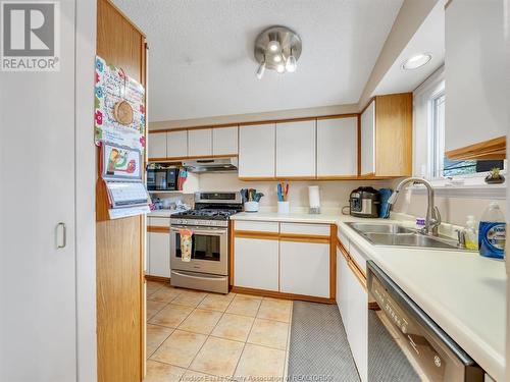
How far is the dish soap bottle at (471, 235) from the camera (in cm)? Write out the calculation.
Edges: (470, 215), (471, 250)
True size ~ 17.8 cm
Size in pixels = sqrt((471 - 470)**2 + (250 - 215)**2) = 35 px
Focal length ~ 210 px
Distance from the camera = focal length * true size / size in pixels = 210 * 17.8 / 35 = 106.8 cm
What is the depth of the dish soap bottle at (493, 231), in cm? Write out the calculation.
Edges: (493, 202), (490, 258)
True size ~ 23.4 cm
Size in pixels = sqrt((493 - 490)**2 + (258 - 202)**2) = 56 px
Distance from the camera = focal length * true size / size in pixels = 210 * 23.4 / 56 = 87.8 cm
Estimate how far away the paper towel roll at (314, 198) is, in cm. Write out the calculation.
Edges: (313, 185), (315, 208)
True size ~ 28.3 cm
Size in pixels = sqrt((315 - 313)**2 + (208 - 185)**2) = 23 px
Distance from the camera = focal length * true size / size in pixels = 210 * 28.3 / 23 = 258.4 cm
